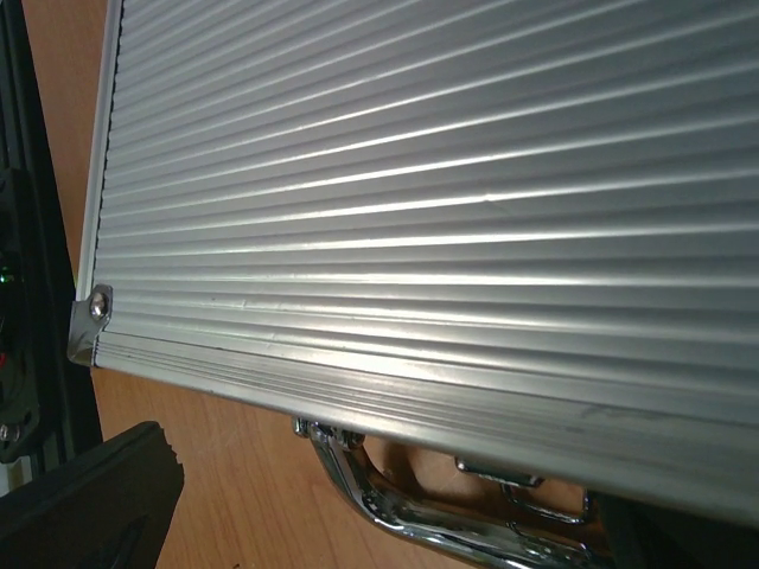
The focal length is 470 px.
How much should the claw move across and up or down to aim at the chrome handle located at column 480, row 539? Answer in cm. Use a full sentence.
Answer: Relative to where the gripper currently aims, the chrome handle located at column 480, row 539 lies 2.3cm to the right and 3.0cm down.
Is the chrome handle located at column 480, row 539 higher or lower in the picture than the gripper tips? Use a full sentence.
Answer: In the picture, the chrome handle located at column 480, row 539 appears lower than the gripper tips.
